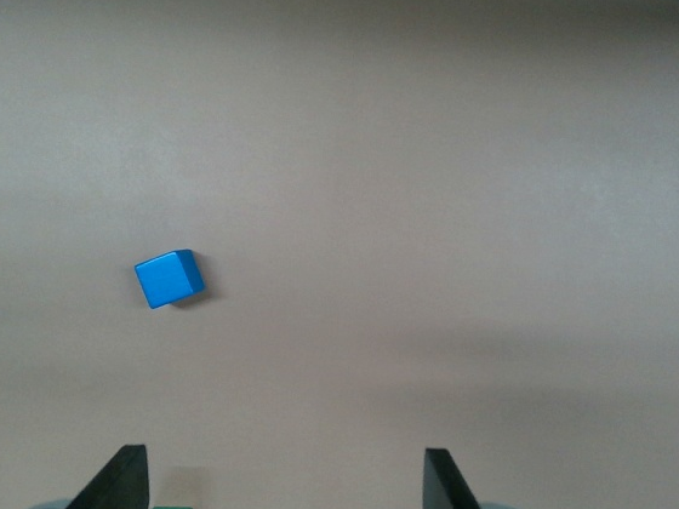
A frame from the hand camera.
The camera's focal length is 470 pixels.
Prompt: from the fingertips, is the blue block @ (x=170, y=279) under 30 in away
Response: Yes.

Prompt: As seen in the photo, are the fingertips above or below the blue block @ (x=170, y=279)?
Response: Below.

